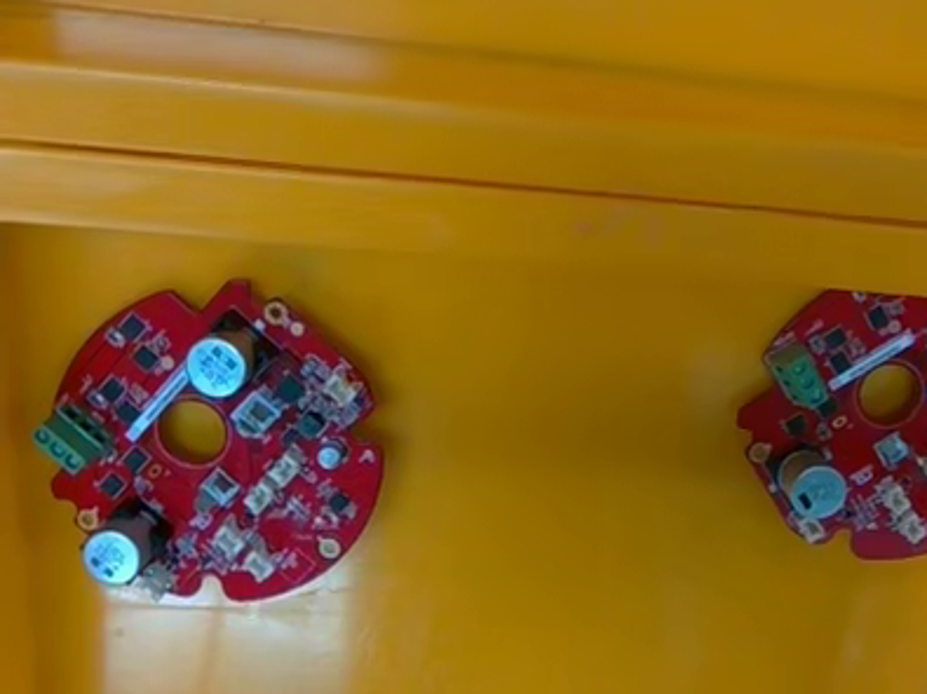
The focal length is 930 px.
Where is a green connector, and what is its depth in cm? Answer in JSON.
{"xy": [71, 439], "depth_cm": 24.3}
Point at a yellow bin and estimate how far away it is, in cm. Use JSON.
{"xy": [550, 17], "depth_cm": 23.4}
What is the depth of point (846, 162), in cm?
18.8
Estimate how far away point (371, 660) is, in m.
0.296
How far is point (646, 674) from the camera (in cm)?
30.9
